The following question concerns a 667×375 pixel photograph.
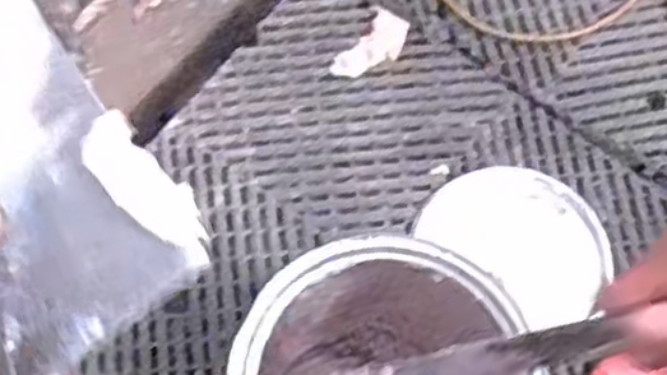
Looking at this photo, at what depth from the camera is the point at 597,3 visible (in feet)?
2.63

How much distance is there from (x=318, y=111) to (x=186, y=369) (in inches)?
9.17

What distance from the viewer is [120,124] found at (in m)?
0.29

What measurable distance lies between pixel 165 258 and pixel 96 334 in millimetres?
33

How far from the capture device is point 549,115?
77.2 centimetres

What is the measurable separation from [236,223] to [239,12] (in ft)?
0.97

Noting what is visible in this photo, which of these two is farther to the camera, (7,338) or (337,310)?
(337,310)

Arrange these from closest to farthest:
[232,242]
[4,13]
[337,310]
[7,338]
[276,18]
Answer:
1. [7,338]
2. [4,13]
3. [337,310]
4. [232,242]
5. [276,18]

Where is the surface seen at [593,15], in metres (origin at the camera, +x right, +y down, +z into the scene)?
(0.216, -0.141, 0.797)

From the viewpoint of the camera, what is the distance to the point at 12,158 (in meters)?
0.31

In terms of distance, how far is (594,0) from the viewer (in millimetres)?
802

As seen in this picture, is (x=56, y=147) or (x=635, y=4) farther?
(x=635, y=4)

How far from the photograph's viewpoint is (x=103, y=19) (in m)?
0.94

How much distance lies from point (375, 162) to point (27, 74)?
45.8 centimetres

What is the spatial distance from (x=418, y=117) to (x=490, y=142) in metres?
0.06

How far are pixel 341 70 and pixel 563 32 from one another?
18.7 cm

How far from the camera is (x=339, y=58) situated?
776mm

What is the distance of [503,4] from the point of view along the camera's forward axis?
797mm

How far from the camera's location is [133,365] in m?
0.68

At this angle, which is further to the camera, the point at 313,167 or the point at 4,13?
the point at 313,167

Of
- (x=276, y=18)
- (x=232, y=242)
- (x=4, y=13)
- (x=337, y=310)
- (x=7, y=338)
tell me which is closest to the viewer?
(x=7, y=338)

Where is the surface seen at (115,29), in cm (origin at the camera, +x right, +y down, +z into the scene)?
(-21.5, -15.4, 93.3)

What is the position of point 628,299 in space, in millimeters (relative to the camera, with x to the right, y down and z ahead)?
(102, 39, 324)
